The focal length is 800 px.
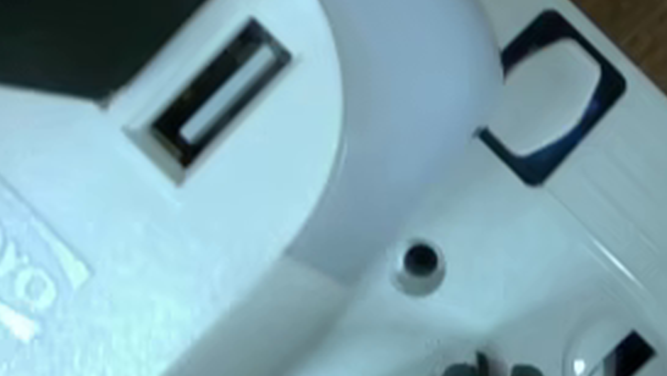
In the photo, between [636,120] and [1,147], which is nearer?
[1,147]

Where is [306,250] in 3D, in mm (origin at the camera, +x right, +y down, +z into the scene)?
(-2, 5, 69)

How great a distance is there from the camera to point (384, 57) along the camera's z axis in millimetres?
69

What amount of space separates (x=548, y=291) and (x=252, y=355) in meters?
0.041

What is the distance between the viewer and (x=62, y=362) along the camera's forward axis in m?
0.074

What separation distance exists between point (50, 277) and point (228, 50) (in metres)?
0.024

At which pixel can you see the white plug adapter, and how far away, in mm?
(89, 262), 70 mm

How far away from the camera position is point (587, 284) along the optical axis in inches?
3.80

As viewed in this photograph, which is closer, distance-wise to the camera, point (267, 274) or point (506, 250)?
point (267, 274)

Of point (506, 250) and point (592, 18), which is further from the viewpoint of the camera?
point (592, 18)

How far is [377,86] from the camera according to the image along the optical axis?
6.9 centimetres

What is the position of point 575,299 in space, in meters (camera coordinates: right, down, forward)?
(0.030, 0.014, 0.097)

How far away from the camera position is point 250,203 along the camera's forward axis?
6.7 centimetres

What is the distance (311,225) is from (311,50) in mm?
15

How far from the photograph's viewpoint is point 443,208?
0.097 meters

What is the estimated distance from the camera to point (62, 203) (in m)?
0.070

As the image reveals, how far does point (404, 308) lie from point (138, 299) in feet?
0.125

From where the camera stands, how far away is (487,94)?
0.249 ft
